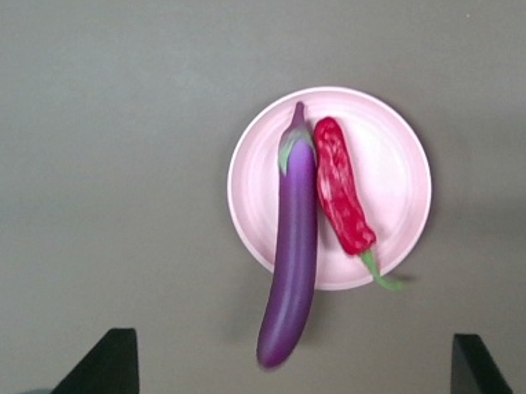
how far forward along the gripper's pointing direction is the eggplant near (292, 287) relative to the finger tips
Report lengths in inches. 12.6 in
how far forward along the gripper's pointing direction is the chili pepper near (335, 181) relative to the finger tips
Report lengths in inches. 13.5 in
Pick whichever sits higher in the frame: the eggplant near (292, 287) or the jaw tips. The eggplant near (292, 287)
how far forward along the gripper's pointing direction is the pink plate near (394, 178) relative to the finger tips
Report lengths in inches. 14.5 in
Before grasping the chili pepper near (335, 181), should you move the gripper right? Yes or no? Yes
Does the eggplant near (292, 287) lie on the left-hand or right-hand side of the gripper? Left
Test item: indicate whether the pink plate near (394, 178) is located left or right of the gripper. Right
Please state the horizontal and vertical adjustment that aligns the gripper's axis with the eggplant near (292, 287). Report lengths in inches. 0.9 in left; 3.1 in down
